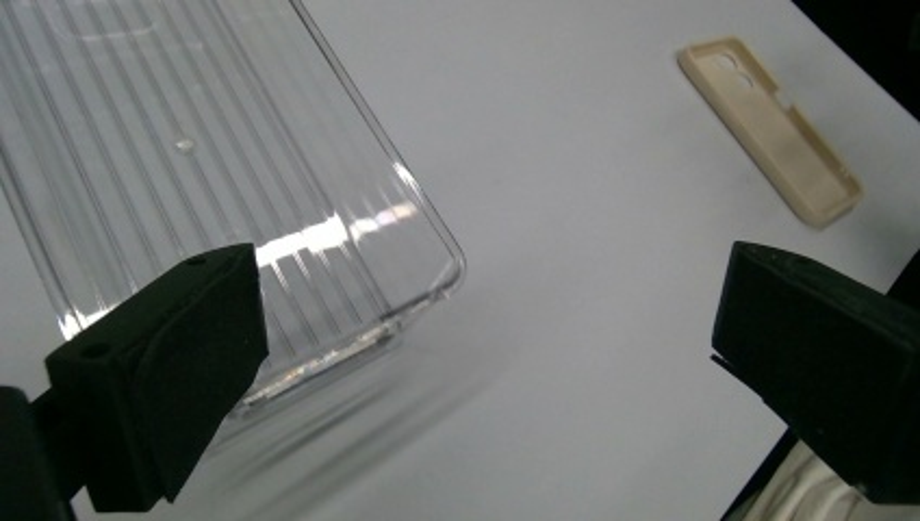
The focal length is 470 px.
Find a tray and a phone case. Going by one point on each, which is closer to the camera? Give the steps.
Tray: at (205, 172), depth ≈ 20.7 cm
Phone case: at (773, 131), depth ≈ 37.3 cm
Compare the depths: 20.7 < 37.3
Answer: tray
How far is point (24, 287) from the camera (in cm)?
16.7
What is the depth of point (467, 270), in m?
0.23
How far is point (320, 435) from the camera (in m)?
0.18
